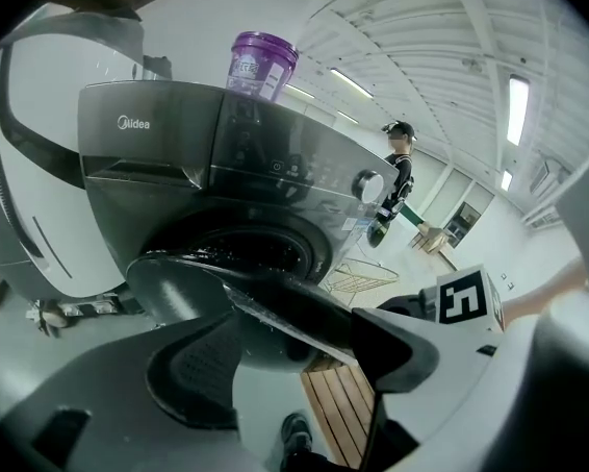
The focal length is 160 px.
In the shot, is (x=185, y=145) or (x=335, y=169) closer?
(x=185, y=145)

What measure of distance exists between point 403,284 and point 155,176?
108.72 inches

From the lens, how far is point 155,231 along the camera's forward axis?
0.201m

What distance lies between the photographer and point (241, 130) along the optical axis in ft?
0.529

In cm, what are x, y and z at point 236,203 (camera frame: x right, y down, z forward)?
(-8.6, -4.8, 22.3)

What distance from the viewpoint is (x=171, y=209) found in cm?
19.0

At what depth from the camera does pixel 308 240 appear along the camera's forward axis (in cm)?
34.9

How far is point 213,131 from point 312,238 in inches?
10.53

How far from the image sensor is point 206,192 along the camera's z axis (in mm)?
194

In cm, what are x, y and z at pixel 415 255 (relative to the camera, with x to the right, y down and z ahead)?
(275.9, 45.3, 303.3)

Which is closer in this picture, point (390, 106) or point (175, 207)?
point (175, 207)

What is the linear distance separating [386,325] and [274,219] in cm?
23.9

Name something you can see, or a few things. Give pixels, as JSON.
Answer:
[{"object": "person", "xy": [398, 181]}, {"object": "tilted door", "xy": [227, 300]}]

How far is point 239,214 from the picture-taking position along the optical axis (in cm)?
23.9

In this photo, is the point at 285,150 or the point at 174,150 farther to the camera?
the point at 285,150

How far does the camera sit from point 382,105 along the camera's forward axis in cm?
313.5

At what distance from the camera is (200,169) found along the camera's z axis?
17.1 cm

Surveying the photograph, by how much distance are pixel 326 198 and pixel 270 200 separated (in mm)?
102
